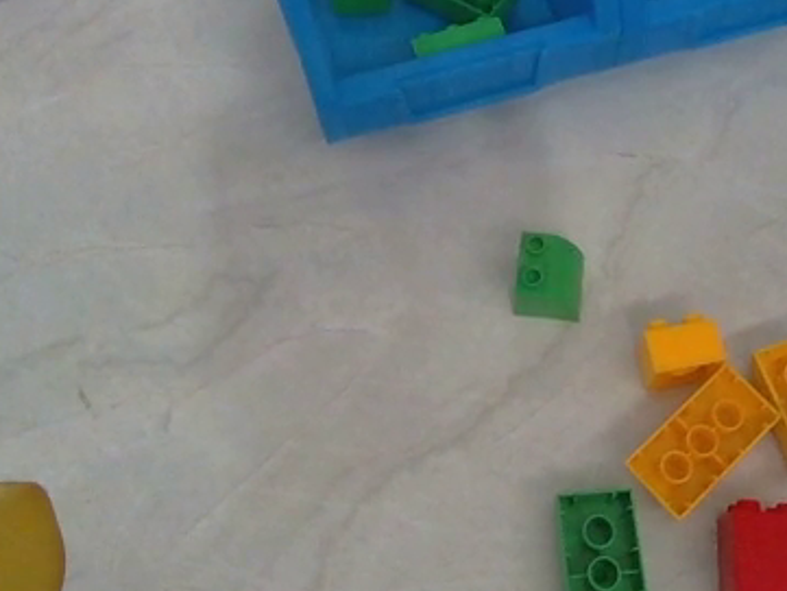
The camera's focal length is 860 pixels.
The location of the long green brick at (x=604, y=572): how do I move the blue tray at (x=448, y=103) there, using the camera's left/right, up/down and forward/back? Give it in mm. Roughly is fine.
66mm to the right, then 198mm down, then 88mm back
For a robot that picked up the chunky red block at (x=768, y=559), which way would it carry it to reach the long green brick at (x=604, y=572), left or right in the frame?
left
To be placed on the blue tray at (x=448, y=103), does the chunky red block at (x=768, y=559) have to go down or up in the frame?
up
